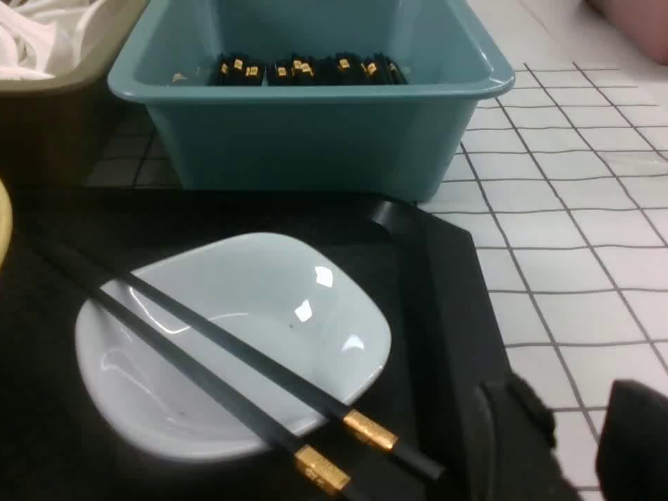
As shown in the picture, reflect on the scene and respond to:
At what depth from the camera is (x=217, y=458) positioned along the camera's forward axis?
23.9 cm

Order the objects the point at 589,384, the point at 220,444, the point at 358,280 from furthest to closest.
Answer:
the point at 358,280, the point at 589,384, the point at 220,444

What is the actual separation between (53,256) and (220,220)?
10.0cm

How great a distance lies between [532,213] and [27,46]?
381 mm

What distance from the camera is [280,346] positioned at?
1.042 ft

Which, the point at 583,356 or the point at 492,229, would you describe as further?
the point at 492,229

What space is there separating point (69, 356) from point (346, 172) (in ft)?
0.634

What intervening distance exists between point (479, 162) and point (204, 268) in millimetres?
252

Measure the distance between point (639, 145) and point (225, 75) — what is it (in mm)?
354

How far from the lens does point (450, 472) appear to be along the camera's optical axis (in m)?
0.258

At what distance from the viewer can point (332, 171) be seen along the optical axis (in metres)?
0.399

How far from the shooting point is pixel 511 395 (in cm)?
10.2

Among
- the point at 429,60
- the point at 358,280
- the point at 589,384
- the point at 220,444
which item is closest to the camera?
the point at 220,444

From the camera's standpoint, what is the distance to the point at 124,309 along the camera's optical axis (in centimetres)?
30.1

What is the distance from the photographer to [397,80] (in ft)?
1.856

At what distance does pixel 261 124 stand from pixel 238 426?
6.77 inches

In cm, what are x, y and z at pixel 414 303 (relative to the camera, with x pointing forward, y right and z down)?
(34.4, 4.4, 2.9)

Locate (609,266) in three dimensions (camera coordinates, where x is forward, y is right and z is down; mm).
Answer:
(391, 169, 10)

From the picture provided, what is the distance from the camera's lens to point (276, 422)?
10.38 inches

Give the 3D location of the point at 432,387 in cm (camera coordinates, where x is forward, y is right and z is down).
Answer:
(29.3, 4.6, 6.4)

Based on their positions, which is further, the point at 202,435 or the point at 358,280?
the point at 358,280

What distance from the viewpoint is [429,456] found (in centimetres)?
27.5

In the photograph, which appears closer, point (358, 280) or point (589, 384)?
point (589, 384)
